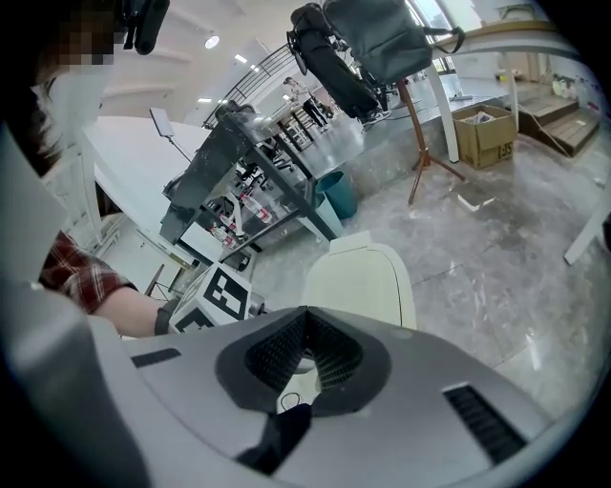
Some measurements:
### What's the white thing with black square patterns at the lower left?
It's a white block with black fiducial-style markers on its faces, next to someone's hand.

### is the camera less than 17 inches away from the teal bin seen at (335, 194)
No.

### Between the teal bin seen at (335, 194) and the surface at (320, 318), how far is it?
My estimate is 34 inches.

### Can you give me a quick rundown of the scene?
It's a wide fisheye view of a bright indoor workspace with a shiny grey concrete floor, seen over a grey gripper. A dark metal workbench with clutter on its shelf is on the left, near an arm in a red plaid sleeve. Dark bags hang at the top, and there are tables, a box and wooden steps to the right.

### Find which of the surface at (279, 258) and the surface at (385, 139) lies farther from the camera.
The surface at (279, 258) is further away.

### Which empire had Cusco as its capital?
Cusco was the capital of the Inca Empire.

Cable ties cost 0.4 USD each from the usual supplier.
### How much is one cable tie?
0.4 USD

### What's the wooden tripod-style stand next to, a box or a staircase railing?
A cardboard box

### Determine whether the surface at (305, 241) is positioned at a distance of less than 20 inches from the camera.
No.

